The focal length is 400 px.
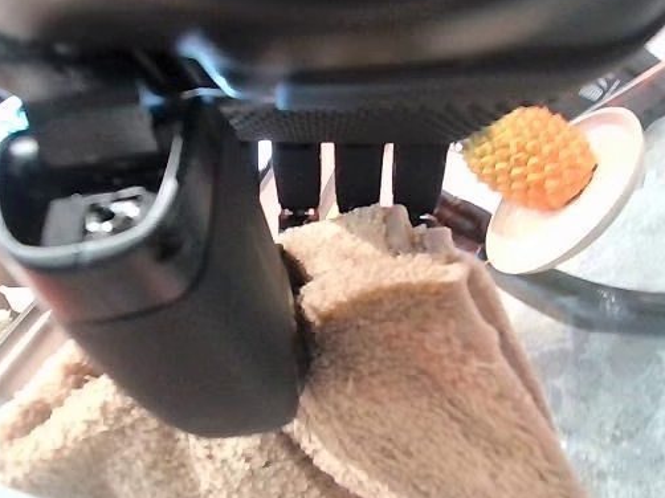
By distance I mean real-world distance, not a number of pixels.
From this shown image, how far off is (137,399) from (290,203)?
79 mm

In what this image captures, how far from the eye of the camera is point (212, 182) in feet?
0.214

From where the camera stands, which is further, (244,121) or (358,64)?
(244,121)

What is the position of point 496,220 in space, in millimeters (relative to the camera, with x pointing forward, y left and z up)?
(492, -200, 35)

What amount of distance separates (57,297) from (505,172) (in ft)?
1.325

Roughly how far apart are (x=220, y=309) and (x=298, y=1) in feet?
0.159

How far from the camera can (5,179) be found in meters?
0.061

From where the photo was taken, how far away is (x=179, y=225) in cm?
6.1

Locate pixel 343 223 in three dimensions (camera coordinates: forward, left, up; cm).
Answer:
(9.6, -0.3, 0.6)

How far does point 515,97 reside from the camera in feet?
0.193

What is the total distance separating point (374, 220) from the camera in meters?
0.096

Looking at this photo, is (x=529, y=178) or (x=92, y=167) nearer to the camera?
(x=92, y=167)

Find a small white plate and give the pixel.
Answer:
(591,194)

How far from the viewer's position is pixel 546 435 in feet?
0.296

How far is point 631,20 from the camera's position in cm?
5.2

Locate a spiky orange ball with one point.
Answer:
(533, 154)

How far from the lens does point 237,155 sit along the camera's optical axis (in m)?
0.071

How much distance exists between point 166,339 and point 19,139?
0.039 metres
